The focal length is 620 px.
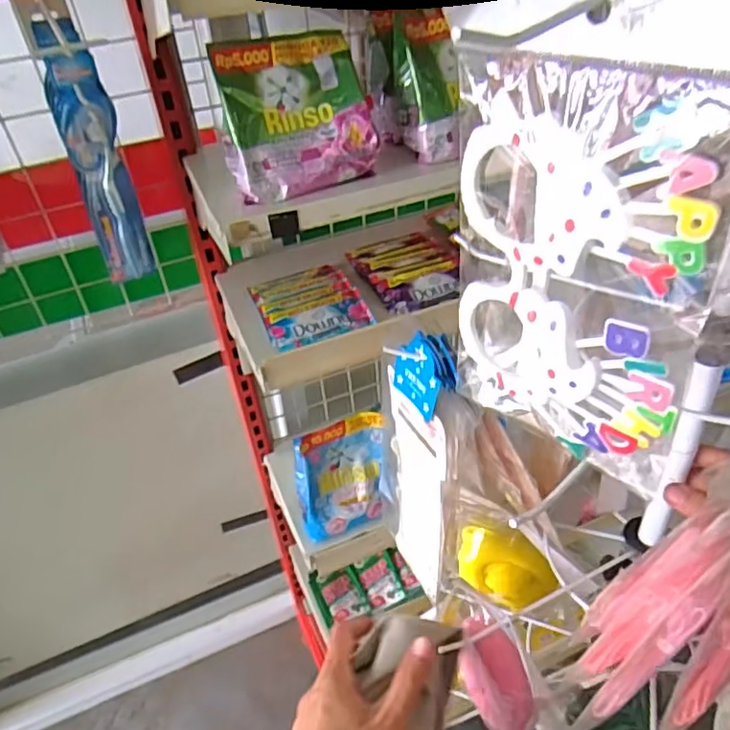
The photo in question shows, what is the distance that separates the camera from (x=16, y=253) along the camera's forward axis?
0.786 metres

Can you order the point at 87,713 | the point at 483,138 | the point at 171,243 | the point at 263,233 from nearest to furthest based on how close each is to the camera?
the point at 483,138
the point at 263,233
the point at 171,243
the point at 87,713

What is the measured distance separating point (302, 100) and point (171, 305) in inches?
18.11

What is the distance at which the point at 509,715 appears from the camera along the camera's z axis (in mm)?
499

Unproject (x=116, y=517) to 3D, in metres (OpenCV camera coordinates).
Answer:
(-0.611, 0.376, 1.518)

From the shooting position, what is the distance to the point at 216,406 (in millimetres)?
1521

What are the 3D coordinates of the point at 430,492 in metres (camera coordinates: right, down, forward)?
(0.046, 0.090, 0.435)

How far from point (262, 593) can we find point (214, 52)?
1.358 metres

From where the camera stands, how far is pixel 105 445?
148.8 centimetres

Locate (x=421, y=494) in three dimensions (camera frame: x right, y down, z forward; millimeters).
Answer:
(41, 96, 454)

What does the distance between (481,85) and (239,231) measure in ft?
1.207

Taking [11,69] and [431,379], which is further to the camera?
[11,69]

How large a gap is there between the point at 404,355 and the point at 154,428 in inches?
48.85

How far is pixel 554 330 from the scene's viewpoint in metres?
0.255

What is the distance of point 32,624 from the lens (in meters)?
1.445

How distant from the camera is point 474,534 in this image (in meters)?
0.584

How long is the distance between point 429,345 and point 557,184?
178 millimetres

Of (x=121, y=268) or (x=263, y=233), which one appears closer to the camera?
(x=263, y=233)

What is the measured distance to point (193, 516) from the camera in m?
1.581

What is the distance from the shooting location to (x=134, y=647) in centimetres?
151.8

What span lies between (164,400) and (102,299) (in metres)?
0.629

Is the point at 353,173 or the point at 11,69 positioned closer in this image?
the point at 353,173

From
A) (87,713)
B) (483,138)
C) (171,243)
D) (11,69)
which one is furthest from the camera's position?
(87,713)
